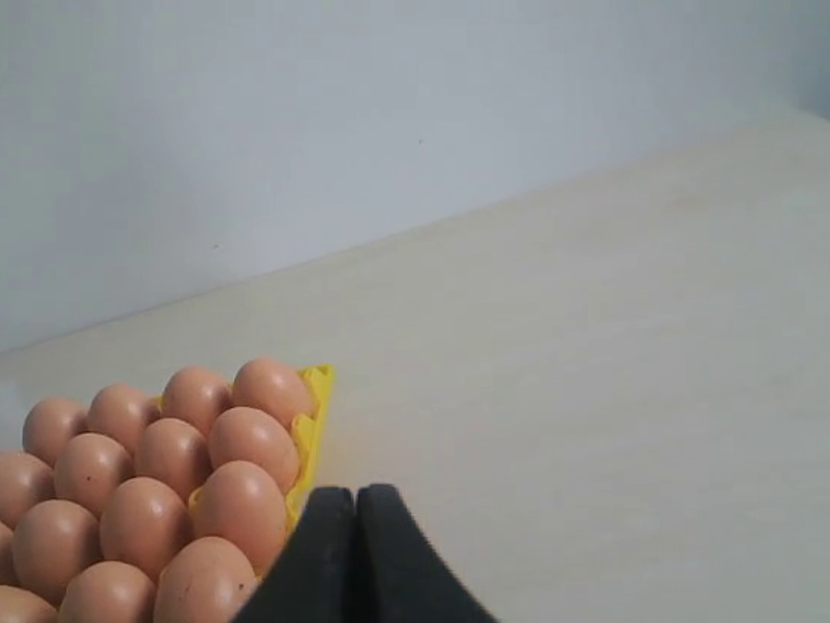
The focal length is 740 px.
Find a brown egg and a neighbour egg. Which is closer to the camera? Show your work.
Brown egg: pixel (109, 601), depth ≈ 30.4 cm
Neighbour egg: pixel (247, 434), depth ≈ 36.8 cm
Compare the depths: 30.4 < 36.8
Answer: brown egg
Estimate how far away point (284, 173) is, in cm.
66.5
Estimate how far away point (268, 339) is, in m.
0.60
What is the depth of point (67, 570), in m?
0.34
